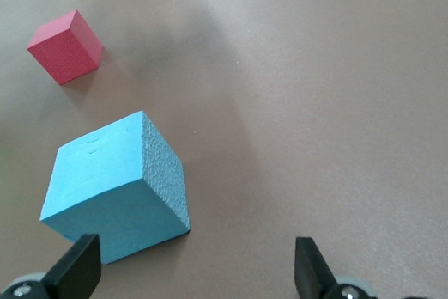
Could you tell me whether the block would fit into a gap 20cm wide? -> Yes.
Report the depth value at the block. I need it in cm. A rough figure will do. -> 17
